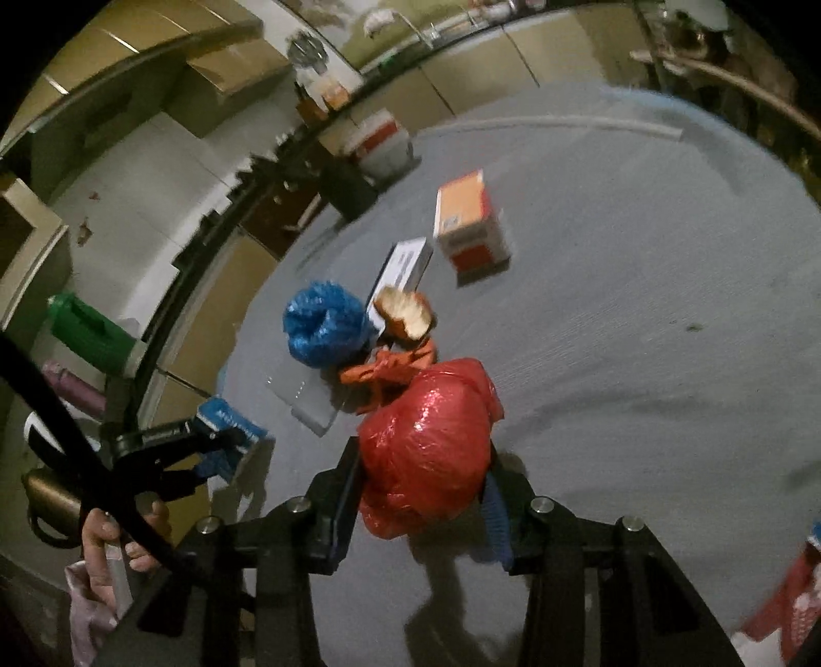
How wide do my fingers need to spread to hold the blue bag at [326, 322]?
6.7 centimetres, roughly.
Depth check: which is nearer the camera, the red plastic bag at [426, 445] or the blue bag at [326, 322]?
The nearer one is the red plastic bag.
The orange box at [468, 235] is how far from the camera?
Roughly 21.9 centimetres.
